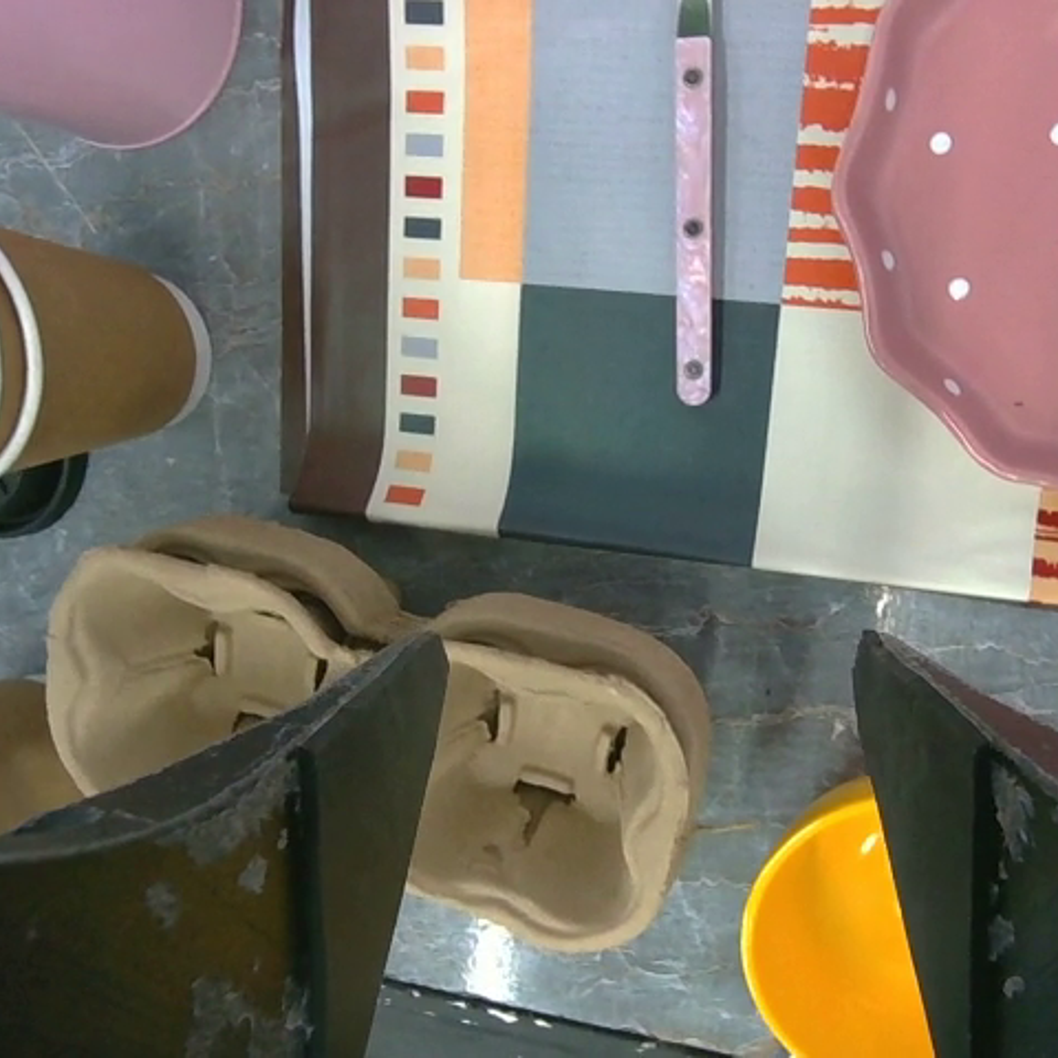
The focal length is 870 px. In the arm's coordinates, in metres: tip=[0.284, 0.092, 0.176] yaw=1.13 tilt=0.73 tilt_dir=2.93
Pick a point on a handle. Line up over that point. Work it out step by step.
Handle: pixel (695, 49)
Going straight down, the gripper lands at: (739, 517)
Offset right in the picture ≈ -0.014 m
Offset up in the picture ≈ 0.152 m
Picture right, in the arm's axes = (cos(yaw), sin(yaw)) = (cos(1.13), sin(1.13)) = (0.427, 0.904)
Picture up, in the arm's axes = (-sin(yaw), cos(yaw)) = (-0.904, 0.427)
Move = offset right * picture right + offset up * picture up = -0.014 * (0.427, 0.904) + 0.152 * (-0.904, 0.427) = (-0.143, 0.052) m
Target = tip + move = (0.284, 0.092) + (-0.143, 0.052) = (0.141, 0.144) m
Distance to move = sqrt((-0.143)^2 + 0.052^2) = 0.152 m
Already lined up (within 0.02 m)? 0.152 >= 0.02, so no
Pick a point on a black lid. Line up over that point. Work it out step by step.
Black lid: pixel (25, 501)
Going straight down, the gripper lands at: (739, 517)
Offset right in the picture ≈ -0.289 m
Offset up in the picture ≈ 0.002 m
Picture right, in the arm's axes = (cos(yaw), sin(yaw)) = (cos(1.13), sin(1.13)) = (0.427, 0.904)
Picture up, in the arm's axes = (-sin(yaw), cos(yaw)) = (-0.904, 0.427)
Move = offset right * picture right + offset up * picture up = -0.289 * (0.427, 0.904) + 0.002 * (-0.904, 0.427) = (-0.125, -0.260) m
Target = tip + move = (0.284, 0.092) + (-0.125, -0.260) = (0.159, -0.168) m
Distance to move = sqrt((-0.125)^2 + (-0.260)^2) = 0.288 m
Already lined up (within 0.02 m)? 0.288 >= 0.02, so no
